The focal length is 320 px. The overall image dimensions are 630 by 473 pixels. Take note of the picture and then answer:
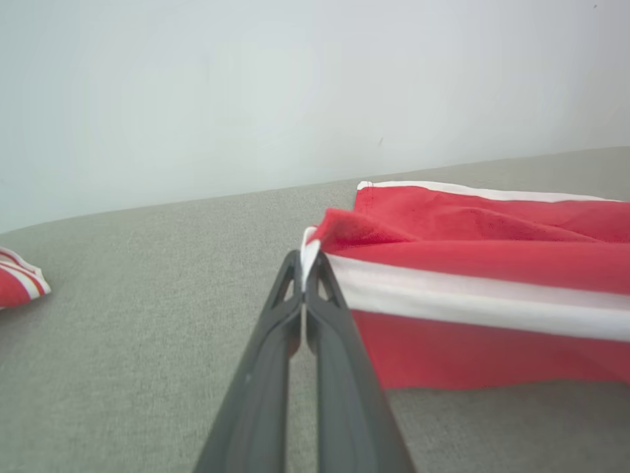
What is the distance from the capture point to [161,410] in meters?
0.167

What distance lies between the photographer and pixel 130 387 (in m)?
0.178

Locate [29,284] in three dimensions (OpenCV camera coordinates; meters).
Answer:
(-0.217, 0.036, 0.223)

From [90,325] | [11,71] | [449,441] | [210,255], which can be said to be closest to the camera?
[449,441]

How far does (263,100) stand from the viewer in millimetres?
489

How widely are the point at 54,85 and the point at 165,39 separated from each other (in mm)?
163

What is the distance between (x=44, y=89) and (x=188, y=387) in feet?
1.536

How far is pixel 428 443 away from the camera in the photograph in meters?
0.155

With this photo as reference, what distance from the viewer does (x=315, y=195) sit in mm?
379

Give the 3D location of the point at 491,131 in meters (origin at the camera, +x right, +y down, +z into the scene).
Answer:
(0.334, -0.199, 0.621)

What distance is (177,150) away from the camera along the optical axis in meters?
0.489

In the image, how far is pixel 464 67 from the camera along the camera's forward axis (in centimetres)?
54.7

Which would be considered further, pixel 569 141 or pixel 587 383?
pixel 569 141

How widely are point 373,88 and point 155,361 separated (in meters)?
0.502

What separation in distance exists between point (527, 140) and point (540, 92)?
0.089 metres

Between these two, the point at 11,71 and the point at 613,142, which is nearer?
the point at 11,71

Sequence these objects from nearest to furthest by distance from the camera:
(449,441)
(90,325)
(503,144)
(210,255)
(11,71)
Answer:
1. (449,441)
2. (90,325)
3. (210,255)
4. (11,71)
5. (503,144)

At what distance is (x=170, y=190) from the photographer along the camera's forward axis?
513 millimetres

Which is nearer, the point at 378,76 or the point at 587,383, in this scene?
the point at 587,383

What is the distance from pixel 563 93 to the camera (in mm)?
620

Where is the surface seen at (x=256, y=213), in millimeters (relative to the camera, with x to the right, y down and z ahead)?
(-64, -24, 344)

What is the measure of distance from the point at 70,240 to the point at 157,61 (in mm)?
272

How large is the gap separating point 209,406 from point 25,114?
1.625ft
